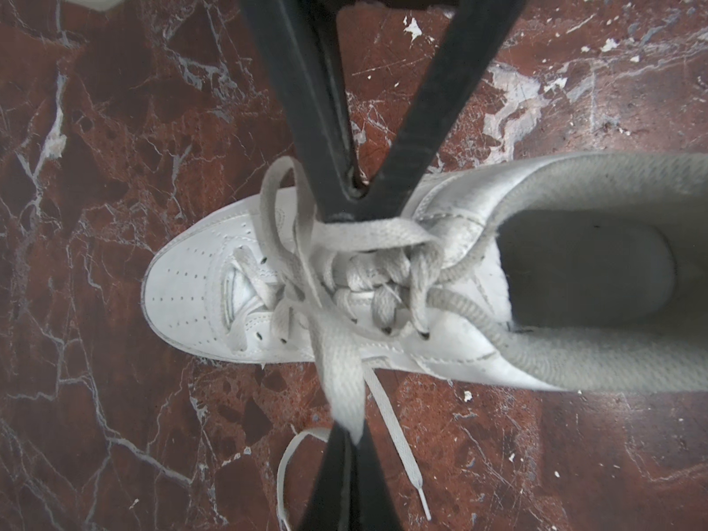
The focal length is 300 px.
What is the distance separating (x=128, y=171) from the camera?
0.758ft

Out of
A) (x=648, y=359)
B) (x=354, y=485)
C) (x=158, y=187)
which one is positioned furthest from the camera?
(x=158, y=187)

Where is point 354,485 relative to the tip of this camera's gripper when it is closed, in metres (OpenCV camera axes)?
(0.002, -0.005, -0.028)

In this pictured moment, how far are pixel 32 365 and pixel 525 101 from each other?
0.42 m

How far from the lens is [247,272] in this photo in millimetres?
135

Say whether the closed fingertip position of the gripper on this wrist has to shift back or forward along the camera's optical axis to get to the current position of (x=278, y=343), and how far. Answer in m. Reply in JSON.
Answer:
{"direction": "forward", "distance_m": 0.038}

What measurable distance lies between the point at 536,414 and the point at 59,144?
1.310 feet

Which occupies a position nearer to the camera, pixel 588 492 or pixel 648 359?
pixel 648 359

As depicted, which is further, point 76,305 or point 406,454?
point 76,305

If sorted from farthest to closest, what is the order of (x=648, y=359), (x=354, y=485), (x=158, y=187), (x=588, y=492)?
(x=158, y=187), (x=588, y=492), (x=648, y=359), (x=354, y=485)

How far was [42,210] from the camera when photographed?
248mm

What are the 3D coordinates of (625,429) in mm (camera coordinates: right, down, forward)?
(156, 88, 172)

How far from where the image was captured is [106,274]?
0.778 ft

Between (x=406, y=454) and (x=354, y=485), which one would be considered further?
(x=406, y=454)

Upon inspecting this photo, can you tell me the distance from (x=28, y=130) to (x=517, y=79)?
0.38m

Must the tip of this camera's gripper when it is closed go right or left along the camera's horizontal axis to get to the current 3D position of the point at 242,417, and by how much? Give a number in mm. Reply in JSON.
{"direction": "left", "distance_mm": 80}

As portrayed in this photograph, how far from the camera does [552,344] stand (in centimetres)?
9.4

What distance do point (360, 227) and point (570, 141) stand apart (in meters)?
0.17

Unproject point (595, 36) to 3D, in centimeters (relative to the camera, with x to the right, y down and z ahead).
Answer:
(13.8, -12.3, 17.1)

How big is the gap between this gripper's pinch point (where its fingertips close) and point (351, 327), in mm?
32

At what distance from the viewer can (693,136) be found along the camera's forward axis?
0.535 feet

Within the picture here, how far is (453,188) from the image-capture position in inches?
4.09

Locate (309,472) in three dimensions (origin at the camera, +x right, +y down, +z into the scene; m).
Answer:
(-0.031, 0.135, 0.209)

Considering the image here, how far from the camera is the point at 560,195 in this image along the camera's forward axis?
0.335ft

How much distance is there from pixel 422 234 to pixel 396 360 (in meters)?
0.04

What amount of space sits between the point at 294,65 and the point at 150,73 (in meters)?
0.24

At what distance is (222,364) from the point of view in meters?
0.22
